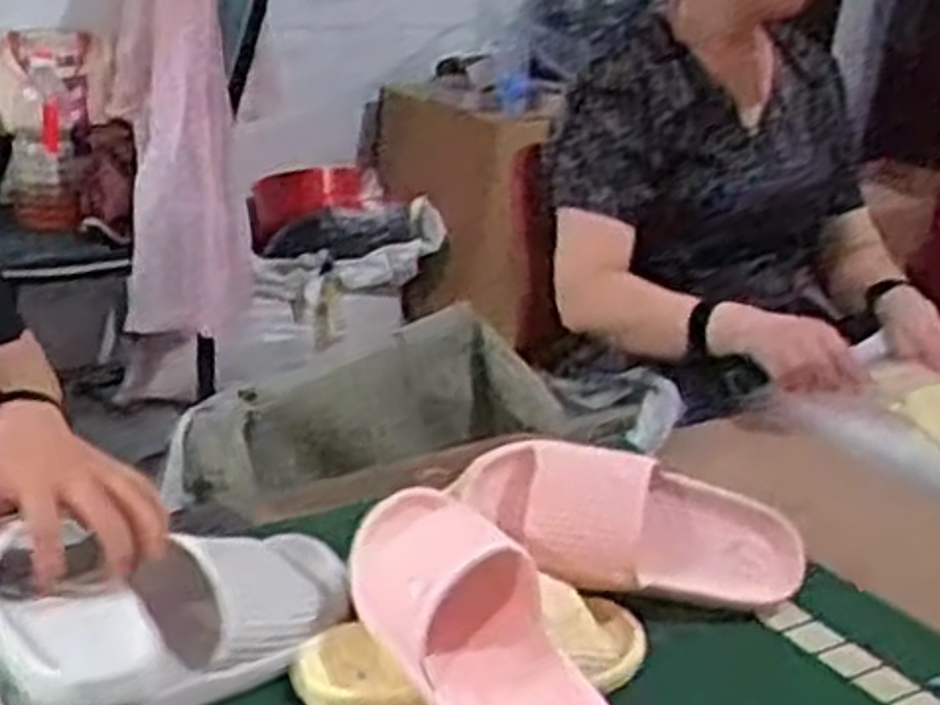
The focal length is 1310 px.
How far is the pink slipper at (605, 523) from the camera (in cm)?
97.2
